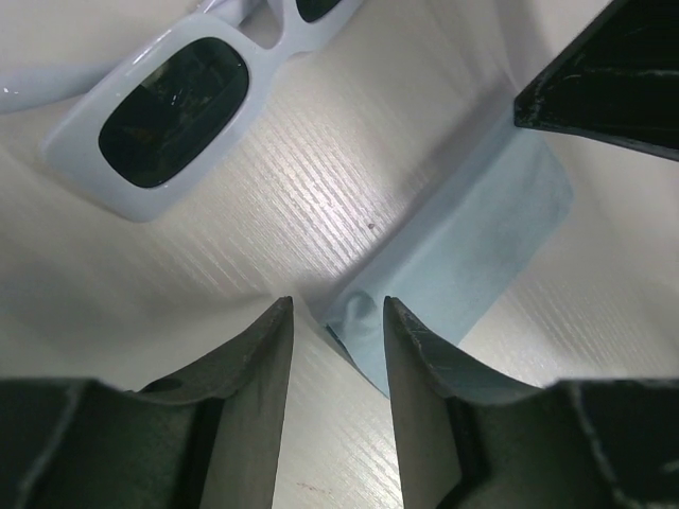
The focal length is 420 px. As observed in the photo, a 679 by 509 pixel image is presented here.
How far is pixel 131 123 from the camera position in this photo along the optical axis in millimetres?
111

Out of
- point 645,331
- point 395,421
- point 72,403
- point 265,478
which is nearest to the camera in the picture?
point 72,403

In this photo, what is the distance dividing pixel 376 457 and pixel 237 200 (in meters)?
0.12

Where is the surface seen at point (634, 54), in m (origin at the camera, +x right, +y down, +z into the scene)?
(0.094, -0.066, 0.132)

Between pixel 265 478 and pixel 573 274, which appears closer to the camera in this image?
pixel 265 478

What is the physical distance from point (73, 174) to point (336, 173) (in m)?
0.09

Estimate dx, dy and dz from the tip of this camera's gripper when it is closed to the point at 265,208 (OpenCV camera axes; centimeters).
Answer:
(-2.6, -3.6, 0.3)

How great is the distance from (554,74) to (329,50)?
0.09m

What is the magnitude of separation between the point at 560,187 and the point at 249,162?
0.15 m

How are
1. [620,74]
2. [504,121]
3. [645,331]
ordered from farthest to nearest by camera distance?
[645,331] > [504,121] > [620,74]

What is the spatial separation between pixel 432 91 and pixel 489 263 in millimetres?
81

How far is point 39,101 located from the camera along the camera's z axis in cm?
10.5

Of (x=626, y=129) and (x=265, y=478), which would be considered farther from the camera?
(x=626, y=129)

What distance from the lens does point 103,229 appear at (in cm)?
13.3

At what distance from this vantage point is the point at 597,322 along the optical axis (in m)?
0.23

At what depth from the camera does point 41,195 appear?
12.6cm

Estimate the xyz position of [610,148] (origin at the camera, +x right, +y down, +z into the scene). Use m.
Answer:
(0.141, -0.057, 0.216)

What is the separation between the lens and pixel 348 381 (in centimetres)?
17.2

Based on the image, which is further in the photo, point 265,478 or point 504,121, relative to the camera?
point 504,121

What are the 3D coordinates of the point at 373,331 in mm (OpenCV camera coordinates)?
(13, 31, 174)

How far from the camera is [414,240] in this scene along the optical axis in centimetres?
17.7

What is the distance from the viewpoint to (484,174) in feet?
0.61

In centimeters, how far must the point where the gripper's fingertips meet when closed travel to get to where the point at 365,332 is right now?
2.9

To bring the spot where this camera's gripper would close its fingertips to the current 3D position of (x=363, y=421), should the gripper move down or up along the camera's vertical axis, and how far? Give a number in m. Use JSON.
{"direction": "down", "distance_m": 0.052}

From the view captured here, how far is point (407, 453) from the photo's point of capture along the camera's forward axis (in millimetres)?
96

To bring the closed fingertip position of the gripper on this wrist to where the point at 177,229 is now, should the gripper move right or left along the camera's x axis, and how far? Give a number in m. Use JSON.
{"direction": "left", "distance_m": 0.055}

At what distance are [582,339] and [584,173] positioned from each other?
89 mm
